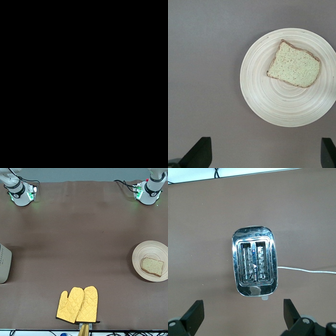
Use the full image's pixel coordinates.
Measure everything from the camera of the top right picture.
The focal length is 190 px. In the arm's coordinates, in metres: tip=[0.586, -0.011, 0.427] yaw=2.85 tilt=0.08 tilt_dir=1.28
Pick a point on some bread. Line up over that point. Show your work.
Bread: pixel (294, 64)
Spot straight below the gripper: (274, 76)
Gap right in the picture ≈ 0.060 m
Gap up in the picture ≈ 0.034 m
Picture right, in the arm's axes = (cos(yaw), sin(yaw)) = (cos(2.85), sin(2.85)) = (-0.958, 0.287)
Picture up, in the arm's axes = (-sin(yaw), cos(yaw)) = (-0.287, -0.958)
Move = gap right · picture right + gap up · picture up = 0.060 · (-0.958, 0.287) + 0.034 · (-0.287, -0.958) = (-0.067, -0.015) m
Target = tip + move = (0.586, -0.011) + (-0.067, -0.015) = (0.519, -0.026) m
Length of the move = √((-0.067)² + (-0.015)²) = 0.069 m
Lined up before moving (within 0.02 m)? 0.069 ≥ 0.02, so no
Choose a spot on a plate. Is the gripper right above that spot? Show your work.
Plate: pixel (281, 105)
Spot straight below the gripper: (274, 76)
Gap right in the picture ≈ 0.020 m
Gap up in the picture ≈ -0.098 m
Picture right, in the arm's axes = (cos(yaw), sin(yaw)) = (cos(2.85), sin(2.85)) = (-0.958, 0.287)
Picture up, in the arm's axes = (-sin(yaw), cos(yaw)) = (-0.287, -0.958)
Move = gap right · picture right + gap up · picture up = 0.020 · (-0.958, 0.287) + (-0.098) · (-0.287, -0.958) = (0.009, 0.100) m
Target = tip + move = (0.586, -0.011) + (0.009, 0.100) = (0.595, 0.089) m
Length of the move = √(0.009² + 0.100²) = 0.100 m
Lined up (within 0.02 m)? 0.100 ≥ 0.02, so no
